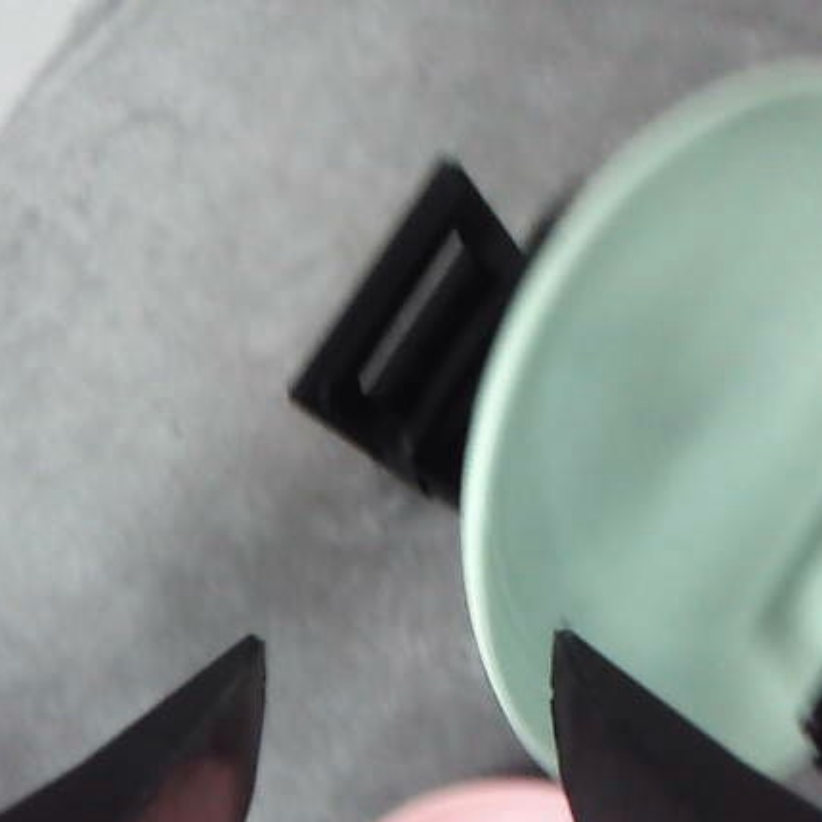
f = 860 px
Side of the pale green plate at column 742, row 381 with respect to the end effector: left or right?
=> right
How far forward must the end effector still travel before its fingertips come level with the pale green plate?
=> around 131 mm
